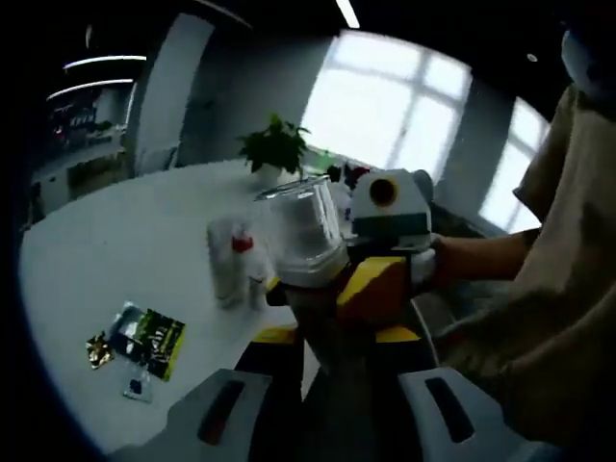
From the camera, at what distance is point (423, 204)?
166mm

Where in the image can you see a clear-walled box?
(303,231)

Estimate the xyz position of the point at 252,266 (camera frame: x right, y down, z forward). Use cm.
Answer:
(-12.2, 4.8, 31.3)

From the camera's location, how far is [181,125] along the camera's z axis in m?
1.972

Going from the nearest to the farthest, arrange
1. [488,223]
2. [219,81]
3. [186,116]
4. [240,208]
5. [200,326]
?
[200,326], [240,208], [488,223], [219,81], [186,116]

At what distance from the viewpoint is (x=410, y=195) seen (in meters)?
0.172

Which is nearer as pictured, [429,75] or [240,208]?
[240,208]

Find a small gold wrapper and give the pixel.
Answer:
(98,348)

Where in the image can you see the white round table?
[125,260]

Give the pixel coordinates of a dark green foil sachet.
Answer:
[154, 339]

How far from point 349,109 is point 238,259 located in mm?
2313

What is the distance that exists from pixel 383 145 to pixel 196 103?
2.937m

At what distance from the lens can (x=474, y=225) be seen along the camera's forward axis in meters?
1.897

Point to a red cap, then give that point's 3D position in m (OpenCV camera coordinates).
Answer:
(242, 244), at (-0.144, 0.014, 0.322)

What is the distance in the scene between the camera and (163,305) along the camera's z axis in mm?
279

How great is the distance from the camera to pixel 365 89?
1880 millimetres

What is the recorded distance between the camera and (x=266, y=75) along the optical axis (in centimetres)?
200.6

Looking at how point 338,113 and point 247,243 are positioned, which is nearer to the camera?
point 247,243

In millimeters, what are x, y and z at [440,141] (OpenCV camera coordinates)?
(1252, -1067, 1846)

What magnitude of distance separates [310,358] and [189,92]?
3.159m

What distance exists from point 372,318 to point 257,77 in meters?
3.098

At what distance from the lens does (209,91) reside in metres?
2.138
